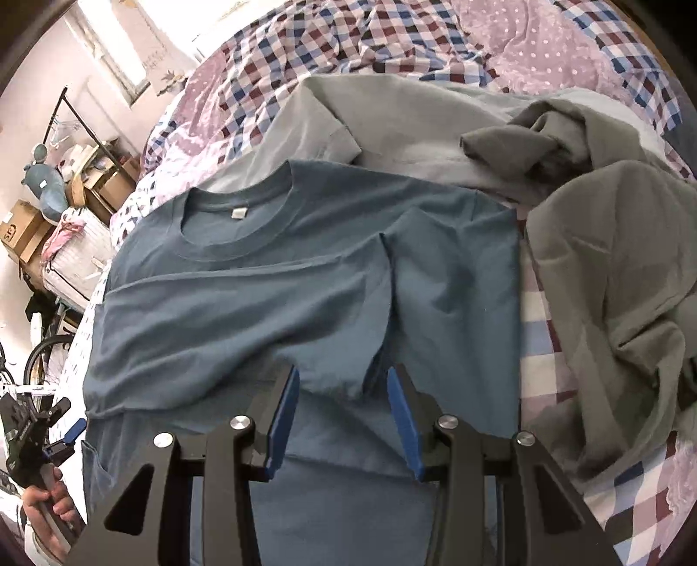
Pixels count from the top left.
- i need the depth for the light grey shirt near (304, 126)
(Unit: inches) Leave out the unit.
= 10
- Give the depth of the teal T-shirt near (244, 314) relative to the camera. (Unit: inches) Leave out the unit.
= 8
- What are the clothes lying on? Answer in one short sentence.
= They are lying on a checked and pink patterned bedspread.
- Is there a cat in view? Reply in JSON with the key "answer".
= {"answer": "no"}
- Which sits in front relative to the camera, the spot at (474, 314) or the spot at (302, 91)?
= spot at (474, 314)
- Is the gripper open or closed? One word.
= Open
